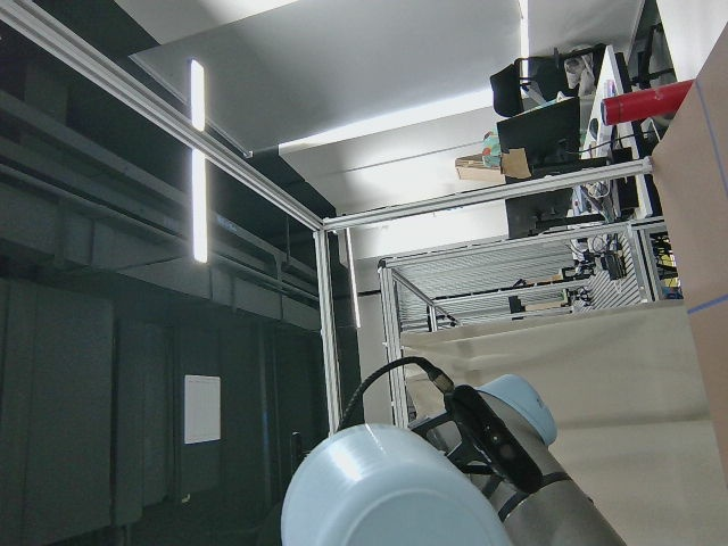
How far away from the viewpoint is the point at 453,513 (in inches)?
7.62

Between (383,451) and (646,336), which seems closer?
(383,451)

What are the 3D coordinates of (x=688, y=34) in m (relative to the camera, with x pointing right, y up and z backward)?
(0.763, 0.559, -1.234)

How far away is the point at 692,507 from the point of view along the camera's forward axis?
1643 millimetres

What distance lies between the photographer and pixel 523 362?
1.89 m

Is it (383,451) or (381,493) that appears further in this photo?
(383,451)

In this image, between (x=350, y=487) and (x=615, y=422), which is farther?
(x=615, y=422)

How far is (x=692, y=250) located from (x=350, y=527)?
3.980 feet

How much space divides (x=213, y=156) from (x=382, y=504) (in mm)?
946

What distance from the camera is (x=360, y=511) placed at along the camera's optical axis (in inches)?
7.61

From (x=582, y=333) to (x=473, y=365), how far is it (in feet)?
1.31

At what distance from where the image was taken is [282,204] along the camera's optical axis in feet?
4.31

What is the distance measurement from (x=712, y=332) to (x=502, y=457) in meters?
0.99

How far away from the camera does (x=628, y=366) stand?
1.79 meters

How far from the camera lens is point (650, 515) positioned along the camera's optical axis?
168.2cm

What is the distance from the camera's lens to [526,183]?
1.41 m

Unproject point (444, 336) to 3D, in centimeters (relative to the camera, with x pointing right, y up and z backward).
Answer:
(30.1, -24.8, -200.6)

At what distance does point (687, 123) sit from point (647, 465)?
1173 mm

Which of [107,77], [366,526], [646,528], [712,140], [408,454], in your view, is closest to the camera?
[366,526]

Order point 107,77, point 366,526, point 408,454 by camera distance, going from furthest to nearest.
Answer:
1. point 107,77
2. point 408,454
3. point 366,526

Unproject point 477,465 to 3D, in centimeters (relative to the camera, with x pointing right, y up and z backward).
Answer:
(8.2, -14.3, -38.6)

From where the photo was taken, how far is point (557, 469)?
1.299ft

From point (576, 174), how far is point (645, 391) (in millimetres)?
851
